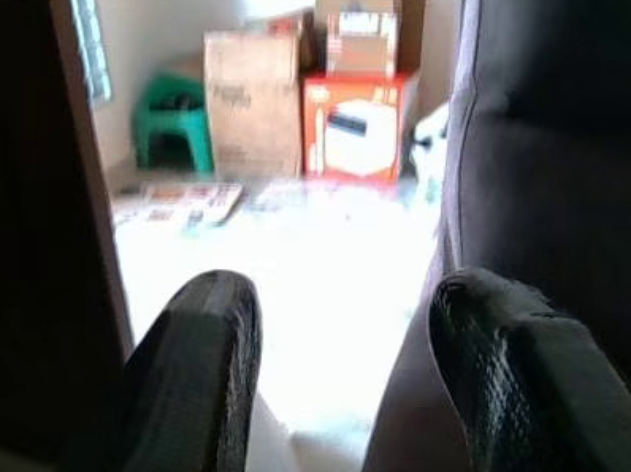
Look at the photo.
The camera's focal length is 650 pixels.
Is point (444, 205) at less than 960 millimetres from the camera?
yes
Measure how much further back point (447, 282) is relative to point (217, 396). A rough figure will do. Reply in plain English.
Depth difference is 35 millimetres.
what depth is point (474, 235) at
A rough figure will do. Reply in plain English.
Looks like 641 millimetres.
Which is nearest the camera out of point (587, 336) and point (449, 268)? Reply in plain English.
The nearer one is point (587, 336).
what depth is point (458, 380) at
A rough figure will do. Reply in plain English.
91 millimetres or so.
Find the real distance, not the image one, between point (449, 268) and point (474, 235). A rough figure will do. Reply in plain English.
Straight line: 64 millimetres.
